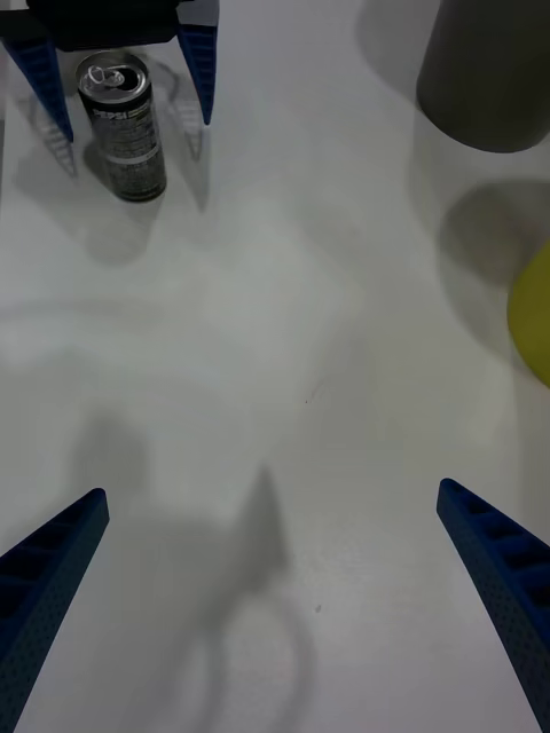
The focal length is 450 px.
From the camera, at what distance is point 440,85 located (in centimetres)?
45.3

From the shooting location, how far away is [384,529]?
1.044ft

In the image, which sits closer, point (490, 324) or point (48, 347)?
point (48, 347)

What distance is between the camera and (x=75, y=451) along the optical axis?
31.0 centimetres

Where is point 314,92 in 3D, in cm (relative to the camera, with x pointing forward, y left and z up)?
(47.8, -4.7, 29.8)

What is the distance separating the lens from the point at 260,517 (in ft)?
1.013

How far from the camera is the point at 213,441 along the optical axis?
0.322 m

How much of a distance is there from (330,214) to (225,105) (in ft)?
0.536

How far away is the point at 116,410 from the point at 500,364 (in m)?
0.312

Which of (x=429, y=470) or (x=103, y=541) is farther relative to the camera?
(x=429, y=470)

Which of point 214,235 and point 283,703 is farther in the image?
point 214,235

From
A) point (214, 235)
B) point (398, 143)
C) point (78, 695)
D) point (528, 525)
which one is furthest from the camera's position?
point (398, 143)

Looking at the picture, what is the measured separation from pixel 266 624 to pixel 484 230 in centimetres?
39.0

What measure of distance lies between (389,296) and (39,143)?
1.125 feet

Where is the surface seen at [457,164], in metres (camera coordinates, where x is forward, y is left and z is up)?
(0.462, -0.194, 0.213)

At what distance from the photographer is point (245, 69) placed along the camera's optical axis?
477 mm

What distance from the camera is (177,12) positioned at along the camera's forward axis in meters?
0.293

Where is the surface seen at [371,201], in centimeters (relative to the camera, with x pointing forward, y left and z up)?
(42.7, -9.7, 16.1)

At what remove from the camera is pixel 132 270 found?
36.7cm

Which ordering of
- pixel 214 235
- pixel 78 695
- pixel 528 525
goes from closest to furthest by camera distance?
1. pixel 78 695
2. pixel 528 525
3. pixel 214 235

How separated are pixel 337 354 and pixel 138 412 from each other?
15.9 cm

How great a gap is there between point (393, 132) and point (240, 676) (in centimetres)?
50.3

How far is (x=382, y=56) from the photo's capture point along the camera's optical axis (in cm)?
51.8
